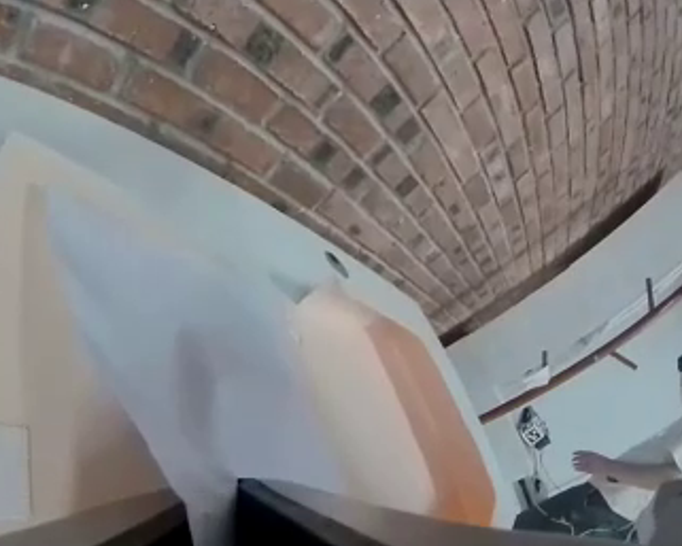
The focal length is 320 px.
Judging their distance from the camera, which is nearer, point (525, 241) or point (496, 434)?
point (525, 241)

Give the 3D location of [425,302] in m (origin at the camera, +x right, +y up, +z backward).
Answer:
(0.284, -0.094, -1.105)

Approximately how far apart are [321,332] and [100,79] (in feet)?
1.237

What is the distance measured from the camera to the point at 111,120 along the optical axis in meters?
0.301

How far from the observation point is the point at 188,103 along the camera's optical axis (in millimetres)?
342

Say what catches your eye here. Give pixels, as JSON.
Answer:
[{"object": "sheet", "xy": [181, 374]}]

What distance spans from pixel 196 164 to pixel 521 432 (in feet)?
4.957

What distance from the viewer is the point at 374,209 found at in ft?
2.115

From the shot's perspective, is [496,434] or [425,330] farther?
[496,434]

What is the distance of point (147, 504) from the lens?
6.6cm

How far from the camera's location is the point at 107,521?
0.053 meters

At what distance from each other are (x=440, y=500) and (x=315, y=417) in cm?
23.3

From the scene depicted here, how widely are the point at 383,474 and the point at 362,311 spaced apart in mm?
189

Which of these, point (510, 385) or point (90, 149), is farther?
point (510, 385)

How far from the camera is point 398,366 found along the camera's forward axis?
436mm

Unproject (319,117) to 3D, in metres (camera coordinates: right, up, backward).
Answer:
(-0.021, 0.218, -0.446)

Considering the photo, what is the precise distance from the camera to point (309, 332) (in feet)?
1.087

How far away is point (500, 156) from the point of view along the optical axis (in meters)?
0.684
